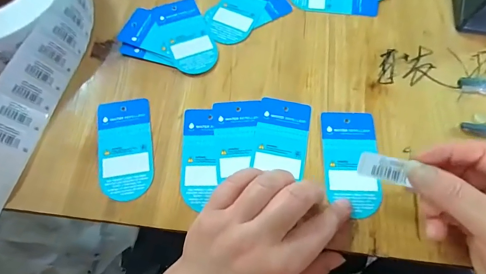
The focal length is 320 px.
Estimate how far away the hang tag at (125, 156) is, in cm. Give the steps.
Opposite edges: (123, 100), (127, 201)
Physical size ≈ 9.1 cm
Apparent size = sqrt((127 - 123)^2 + (201 - 100)^2) = 101 px
Depth = focal length * physical size / apparent size = 320 * 9.1 / 101 = 28.8 cm
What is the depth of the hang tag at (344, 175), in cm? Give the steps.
Opposite edges: (346, 112), (356, 219)
Physical size ≈ 9.3 cm
Apparent size = sqrt((356 - 346)^2 + (219 - 112)^2) = 107 px
Depth = focal length * physical size / apparent size = 320 * 9.3 / 107 = 27.8 cm
